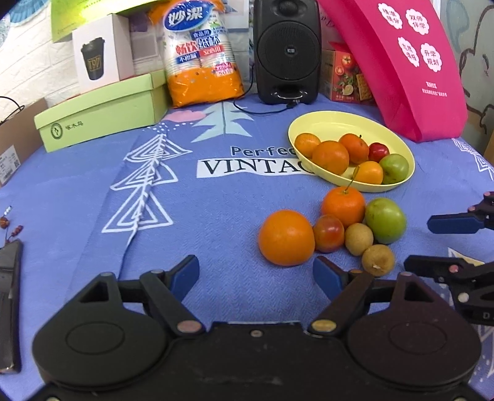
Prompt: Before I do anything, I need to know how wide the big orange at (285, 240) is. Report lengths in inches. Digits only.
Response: 1.6

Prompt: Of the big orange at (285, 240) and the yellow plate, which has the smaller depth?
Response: big orange

